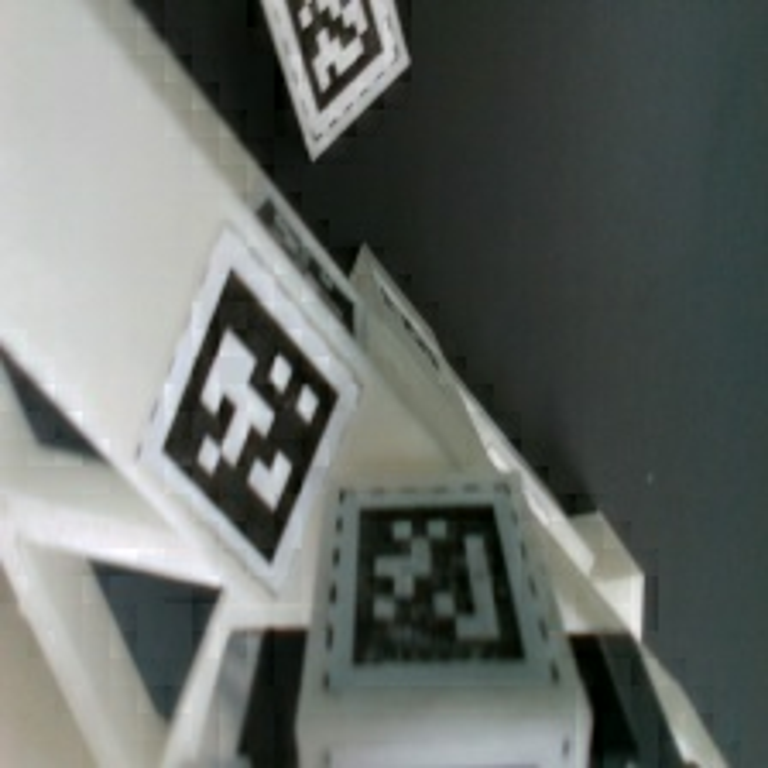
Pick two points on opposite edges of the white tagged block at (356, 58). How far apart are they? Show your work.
Physical size ~ 3.1 cm
Opposite edges: (289, 79), (404, 44)
Size in pixels = sqrt((404 - 289)**2 + (79 - 44)**2) = 120 px
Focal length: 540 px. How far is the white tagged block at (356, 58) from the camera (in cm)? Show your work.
Distance = focal length * physical size / size in pixels = 540 * 3.1 / 120 = 13.9 cm
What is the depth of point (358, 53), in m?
0.15
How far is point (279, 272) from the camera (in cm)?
9.5
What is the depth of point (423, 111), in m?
0.18
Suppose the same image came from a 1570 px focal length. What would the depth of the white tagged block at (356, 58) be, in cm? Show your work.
Distance = focal length * physical size / size in pixels = 1570 * 3.1 / 120 = 40.6 cm
